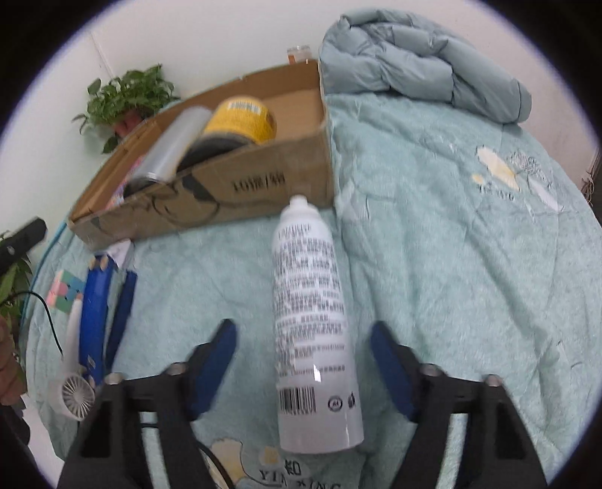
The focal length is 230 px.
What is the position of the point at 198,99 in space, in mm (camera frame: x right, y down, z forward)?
(-229, -349, 375)

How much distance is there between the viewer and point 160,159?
183 mm

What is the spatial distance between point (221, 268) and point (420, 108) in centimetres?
38.5

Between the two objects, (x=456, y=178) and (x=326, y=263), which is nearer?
(x=326, y=263)

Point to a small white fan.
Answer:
(77,399)

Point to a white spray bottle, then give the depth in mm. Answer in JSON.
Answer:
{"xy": [312, 327], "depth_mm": 109}

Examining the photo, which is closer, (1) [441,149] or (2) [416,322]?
(2) [416,322]

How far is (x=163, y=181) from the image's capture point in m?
0.170

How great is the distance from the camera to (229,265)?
0.622 feet

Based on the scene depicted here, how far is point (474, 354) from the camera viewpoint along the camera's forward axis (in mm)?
107

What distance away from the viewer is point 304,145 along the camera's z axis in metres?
0.146

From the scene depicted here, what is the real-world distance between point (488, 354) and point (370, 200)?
144 millimetres

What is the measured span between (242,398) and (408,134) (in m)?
0.322

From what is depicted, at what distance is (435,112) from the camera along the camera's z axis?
27.6 centimetres

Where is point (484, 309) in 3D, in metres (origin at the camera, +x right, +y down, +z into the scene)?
(0.124, 0.034, 0.120)

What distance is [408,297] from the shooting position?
132 mm

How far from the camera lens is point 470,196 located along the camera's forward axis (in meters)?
0.170

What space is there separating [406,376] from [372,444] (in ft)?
0.215

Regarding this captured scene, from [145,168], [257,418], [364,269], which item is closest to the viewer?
[257,418]
